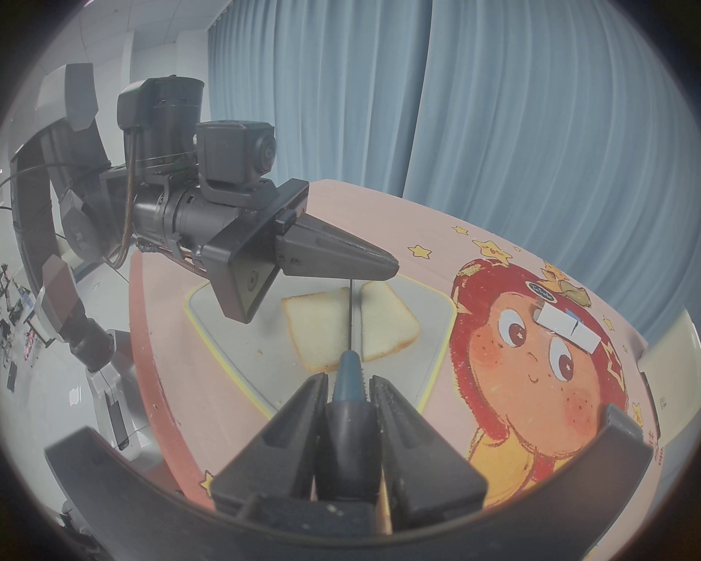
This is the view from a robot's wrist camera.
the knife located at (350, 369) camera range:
8 centimeters
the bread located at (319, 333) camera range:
15 centimeters
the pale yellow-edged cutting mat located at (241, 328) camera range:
16 centimeters
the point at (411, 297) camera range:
20 centimeters
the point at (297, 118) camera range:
108 centimeters
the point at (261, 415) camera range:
11 centimeters
